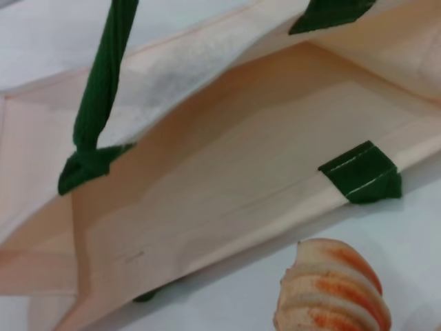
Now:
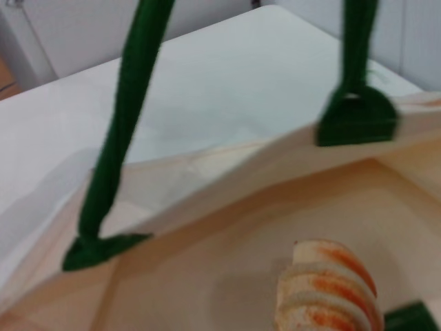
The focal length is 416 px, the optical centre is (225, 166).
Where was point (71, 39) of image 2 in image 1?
out of view
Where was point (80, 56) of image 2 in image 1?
out of view
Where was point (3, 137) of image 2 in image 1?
out of view
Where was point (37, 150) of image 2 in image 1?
out of view
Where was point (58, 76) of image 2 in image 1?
out of view
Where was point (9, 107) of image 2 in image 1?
out of view
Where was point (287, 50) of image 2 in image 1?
out of view
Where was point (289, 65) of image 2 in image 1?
out of view
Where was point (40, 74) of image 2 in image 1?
out of view
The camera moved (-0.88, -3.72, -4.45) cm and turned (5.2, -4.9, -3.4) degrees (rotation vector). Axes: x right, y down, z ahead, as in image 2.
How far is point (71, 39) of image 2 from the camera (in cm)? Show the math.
In image 1: out of view, so can't triangulate
Depth ≈ 68.9 cm
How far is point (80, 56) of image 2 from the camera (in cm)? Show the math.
In image 1: out of view, so can't triangulate
Depth ≈ 70.9 cm
